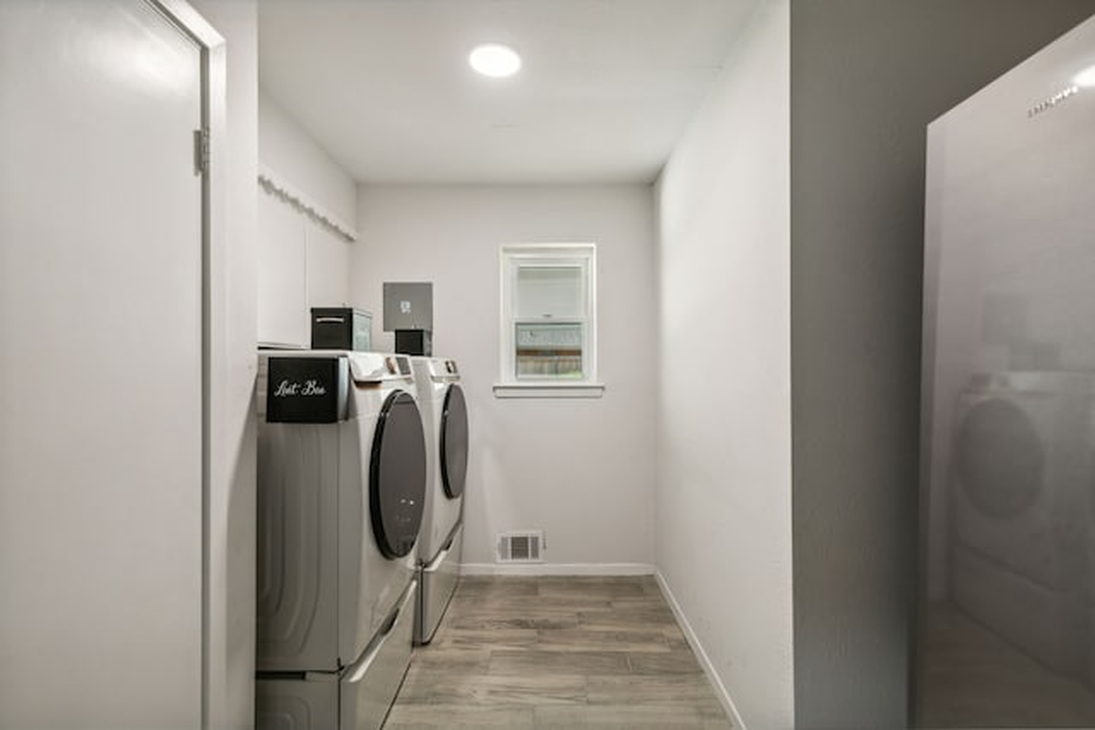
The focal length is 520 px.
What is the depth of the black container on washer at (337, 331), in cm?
209.6
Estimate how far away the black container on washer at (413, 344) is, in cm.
287.5
